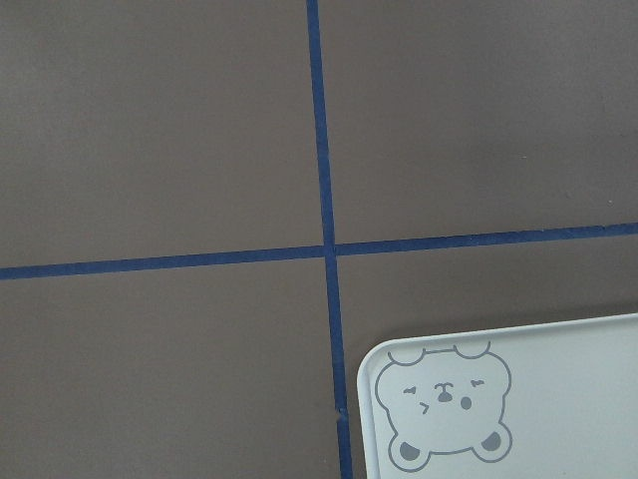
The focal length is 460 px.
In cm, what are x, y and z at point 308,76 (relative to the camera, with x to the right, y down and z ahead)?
(-1.0, -14.4, 40.2)

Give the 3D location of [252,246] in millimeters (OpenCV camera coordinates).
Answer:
(-57, 4, 393)

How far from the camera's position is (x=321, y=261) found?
0.393 m

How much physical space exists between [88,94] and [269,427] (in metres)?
0.323

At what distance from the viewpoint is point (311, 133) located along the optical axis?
0.399 metres

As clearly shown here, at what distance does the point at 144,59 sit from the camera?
1.319 ft

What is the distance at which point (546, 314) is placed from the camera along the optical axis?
391 millimetres

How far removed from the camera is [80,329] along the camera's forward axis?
0.389 meters

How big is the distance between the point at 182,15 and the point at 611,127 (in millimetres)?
385

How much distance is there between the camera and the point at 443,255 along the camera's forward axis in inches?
15.50

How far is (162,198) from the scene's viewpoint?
1.297 feet

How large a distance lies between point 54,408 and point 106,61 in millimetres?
298

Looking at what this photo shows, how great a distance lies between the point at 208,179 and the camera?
1.301 ft

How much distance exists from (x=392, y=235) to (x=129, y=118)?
24.7 centimetres

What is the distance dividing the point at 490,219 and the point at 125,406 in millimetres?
346

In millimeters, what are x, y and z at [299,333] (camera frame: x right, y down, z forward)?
(-17, 77, 389)

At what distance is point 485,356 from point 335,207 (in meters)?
0.177

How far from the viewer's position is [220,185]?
396 millimetres
